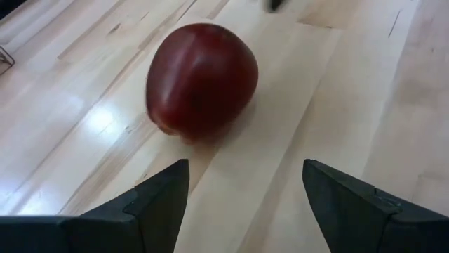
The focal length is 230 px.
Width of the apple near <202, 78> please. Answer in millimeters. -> ~66 mm.
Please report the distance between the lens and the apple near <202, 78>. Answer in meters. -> ~0.126 m.
